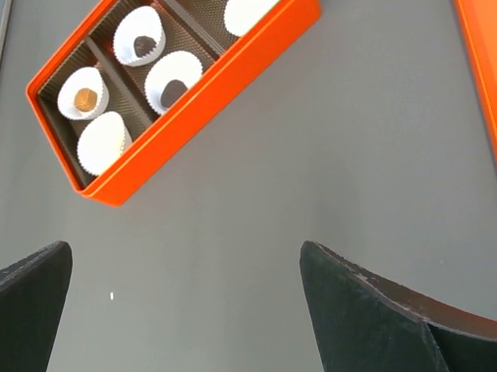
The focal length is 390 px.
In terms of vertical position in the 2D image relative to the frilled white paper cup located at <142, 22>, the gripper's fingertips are further down.
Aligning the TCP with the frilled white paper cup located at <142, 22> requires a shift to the left.
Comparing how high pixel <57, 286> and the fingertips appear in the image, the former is lower.
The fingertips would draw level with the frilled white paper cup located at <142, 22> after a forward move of 388 mm.
